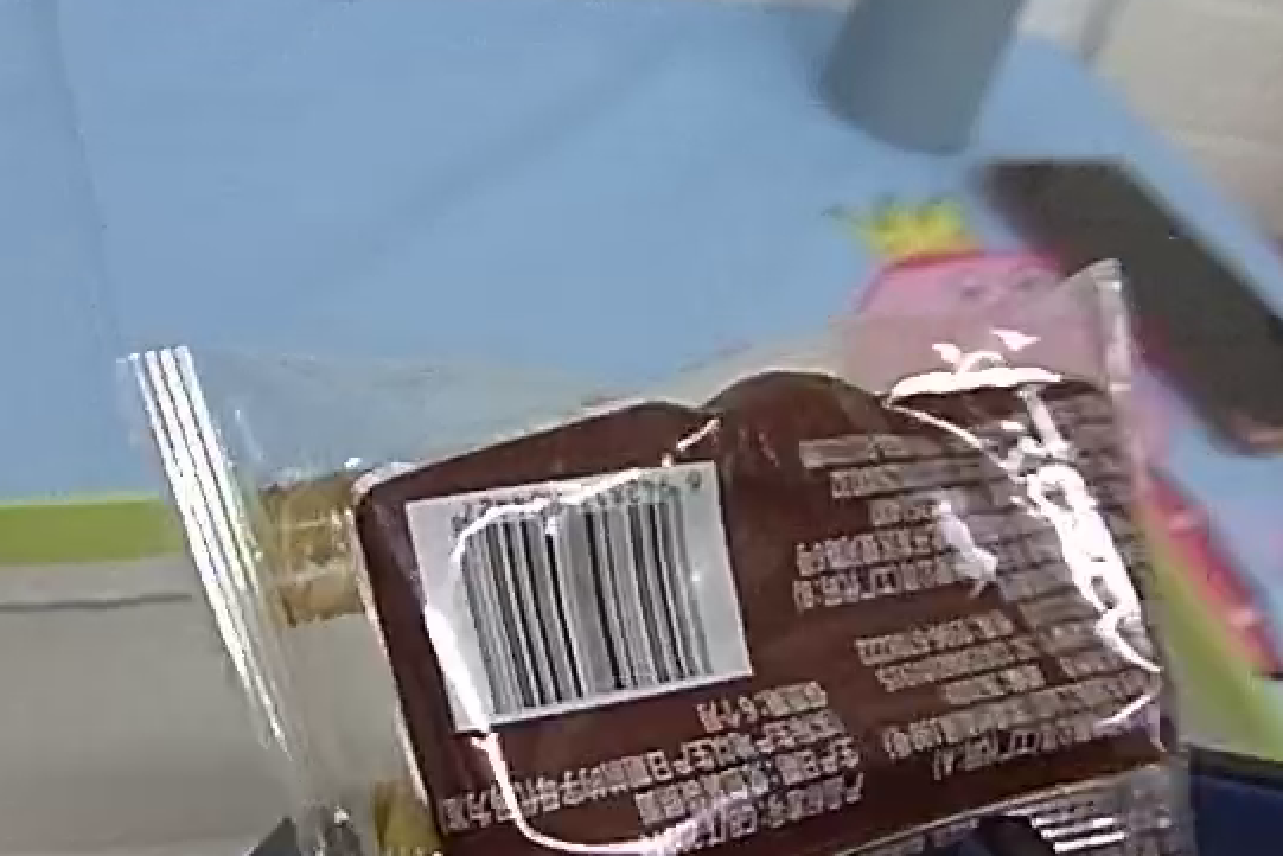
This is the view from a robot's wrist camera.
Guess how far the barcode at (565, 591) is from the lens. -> 14.2cm
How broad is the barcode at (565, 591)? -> 1.8cm
